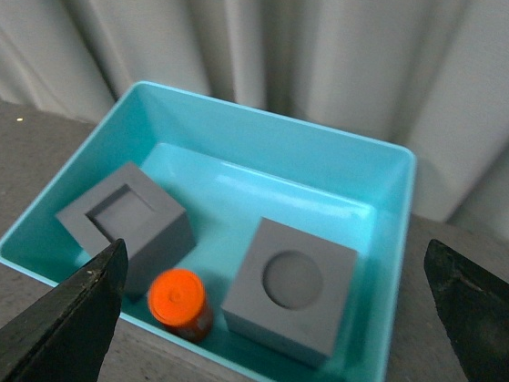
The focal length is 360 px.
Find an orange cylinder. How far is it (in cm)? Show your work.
Location: (178, 304)
Edges: (163, 324), (203, 284)
Size in pixels = √((203 - 163)² + (324 - 284)²) = 57 px
Actual size ≈ 4.3 cm
Distance = focal length × actual size / size in pixels = 360 × 4.3 / 57 = 27.2 cm
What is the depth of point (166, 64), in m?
0.39
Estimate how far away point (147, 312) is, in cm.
36.1
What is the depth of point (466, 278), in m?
0.08
